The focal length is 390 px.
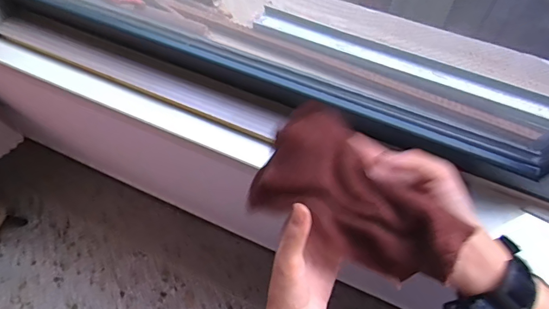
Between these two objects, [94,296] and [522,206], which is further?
[94,296]

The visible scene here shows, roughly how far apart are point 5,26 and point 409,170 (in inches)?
30.93

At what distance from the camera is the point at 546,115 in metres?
0.63

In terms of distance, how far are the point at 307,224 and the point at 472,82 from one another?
0.50m

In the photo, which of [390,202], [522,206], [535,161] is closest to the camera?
[390,202]

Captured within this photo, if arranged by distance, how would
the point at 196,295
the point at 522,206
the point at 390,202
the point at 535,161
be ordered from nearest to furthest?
1. the point at 390,202
2. the point at 535,161
3. the point at 522,206
4. the point at 196,295

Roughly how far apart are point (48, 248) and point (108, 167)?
1.304 ft

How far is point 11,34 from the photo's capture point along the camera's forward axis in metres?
0.73

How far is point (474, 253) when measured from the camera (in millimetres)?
315

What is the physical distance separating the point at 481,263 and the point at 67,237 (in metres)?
1.52

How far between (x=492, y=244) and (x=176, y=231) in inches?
50.41

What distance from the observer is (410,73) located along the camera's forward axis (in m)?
0.68

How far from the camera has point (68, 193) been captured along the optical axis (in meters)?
1.48

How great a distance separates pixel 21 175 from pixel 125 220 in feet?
1.32

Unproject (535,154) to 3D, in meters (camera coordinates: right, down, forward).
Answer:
(0.345, 0.000, 0.519)

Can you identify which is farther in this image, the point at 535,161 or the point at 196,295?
the point at 196,295

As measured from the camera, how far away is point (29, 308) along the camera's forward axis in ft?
4.56

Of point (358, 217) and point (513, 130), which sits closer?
point (358, 217)

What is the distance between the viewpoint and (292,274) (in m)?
0.30

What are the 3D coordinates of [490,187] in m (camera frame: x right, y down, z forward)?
(0.322, 0.049, 0.585)

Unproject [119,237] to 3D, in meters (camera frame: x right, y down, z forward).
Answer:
(-0.578, 0.310, 1.460)

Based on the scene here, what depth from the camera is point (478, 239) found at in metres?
0.32

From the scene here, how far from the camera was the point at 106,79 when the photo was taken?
27.56 inches
